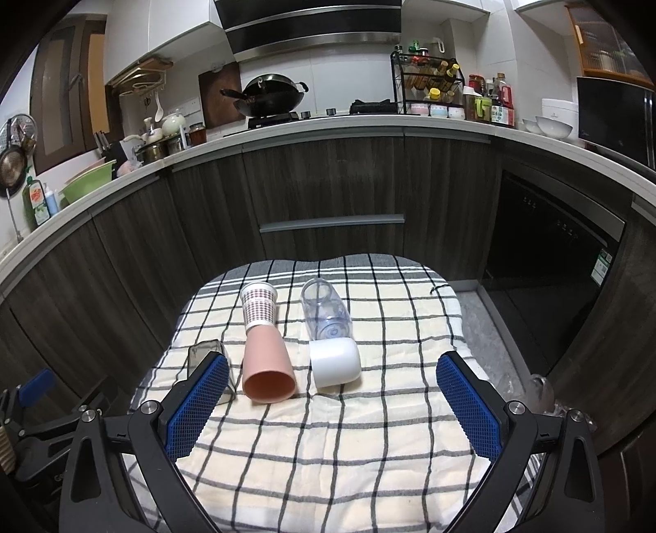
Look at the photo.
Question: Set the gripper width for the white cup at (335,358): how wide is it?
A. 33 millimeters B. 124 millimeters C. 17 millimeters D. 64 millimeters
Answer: D

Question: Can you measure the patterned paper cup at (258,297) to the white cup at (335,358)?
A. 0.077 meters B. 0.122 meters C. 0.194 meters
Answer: C

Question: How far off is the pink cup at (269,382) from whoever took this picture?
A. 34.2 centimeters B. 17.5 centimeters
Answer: A

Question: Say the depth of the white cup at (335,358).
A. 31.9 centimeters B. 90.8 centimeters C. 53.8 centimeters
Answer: A

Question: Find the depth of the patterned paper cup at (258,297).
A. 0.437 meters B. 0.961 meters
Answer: A

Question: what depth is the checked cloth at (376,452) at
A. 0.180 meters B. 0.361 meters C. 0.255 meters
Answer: C

